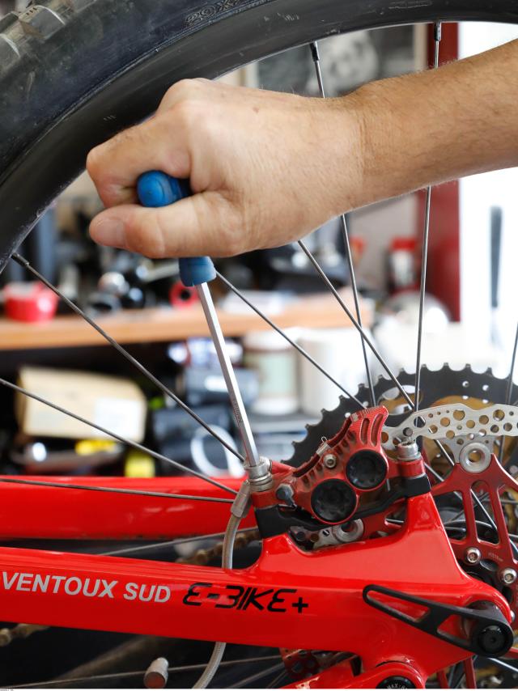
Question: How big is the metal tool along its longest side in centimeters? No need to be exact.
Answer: about 20cm

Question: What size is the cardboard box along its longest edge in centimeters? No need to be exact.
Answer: about 15cm

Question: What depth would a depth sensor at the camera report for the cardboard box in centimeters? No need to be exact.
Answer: about 149cm

